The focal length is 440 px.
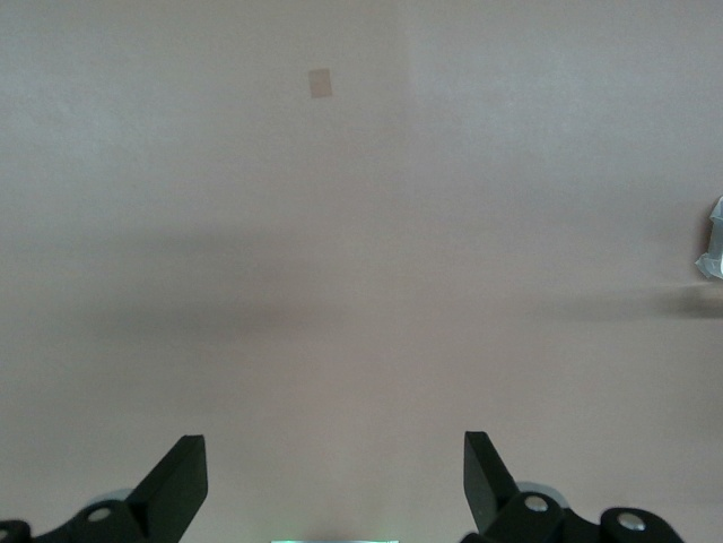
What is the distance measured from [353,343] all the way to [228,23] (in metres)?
0.401

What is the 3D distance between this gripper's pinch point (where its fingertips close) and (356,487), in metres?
0.524

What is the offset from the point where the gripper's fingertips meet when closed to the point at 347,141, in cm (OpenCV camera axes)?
(-1.0, -21.9, 34.6)

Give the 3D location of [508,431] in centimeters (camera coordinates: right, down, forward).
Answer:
(20.1, 21.6, 60.9)

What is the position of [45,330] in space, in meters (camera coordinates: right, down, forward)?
(-0.416, 0.071, 0.565)

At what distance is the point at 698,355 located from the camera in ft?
1.909

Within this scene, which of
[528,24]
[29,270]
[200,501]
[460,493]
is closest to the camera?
[200,501]

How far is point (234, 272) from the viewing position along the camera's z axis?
54.8 cm

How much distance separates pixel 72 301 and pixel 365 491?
1.554 ft

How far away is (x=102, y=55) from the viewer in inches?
19.06

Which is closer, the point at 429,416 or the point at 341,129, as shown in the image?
the point at 341,129

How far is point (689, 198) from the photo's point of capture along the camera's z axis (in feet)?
1.738

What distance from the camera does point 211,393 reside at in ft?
1.936

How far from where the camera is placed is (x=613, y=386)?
593 mm

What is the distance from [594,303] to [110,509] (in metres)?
0.582

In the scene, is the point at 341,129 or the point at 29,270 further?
the point at 29,270

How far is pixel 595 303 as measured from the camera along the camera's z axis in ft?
1.846

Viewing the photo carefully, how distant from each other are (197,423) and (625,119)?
0.667 m

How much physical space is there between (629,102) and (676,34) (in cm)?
8.1

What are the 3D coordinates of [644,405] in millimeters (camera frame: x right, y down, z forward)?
(387, 179, 601)

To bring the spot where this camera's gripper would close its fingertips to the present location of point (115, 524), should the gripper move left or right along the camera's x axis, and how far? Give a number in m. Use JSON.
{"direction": "left", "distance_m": 0.047}

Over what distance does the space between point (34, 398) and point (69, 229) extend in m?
0.247

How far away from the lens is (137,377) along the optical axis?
58.3 cm

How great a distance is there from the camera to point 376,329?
22.40 inches

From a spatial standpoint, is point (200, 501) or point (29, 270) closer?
point (200, 501)

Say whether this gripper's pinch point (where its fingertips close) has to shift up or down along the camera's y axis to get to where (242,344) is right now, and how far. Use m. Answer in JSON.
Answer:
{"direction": "down", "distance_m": 0.027}

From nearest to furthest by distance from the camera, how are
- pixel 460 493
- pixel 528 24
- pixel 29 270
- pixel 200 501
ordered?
pixel 200 501 → pixel 528 24 → pixel 29 270 → pixel 460 493
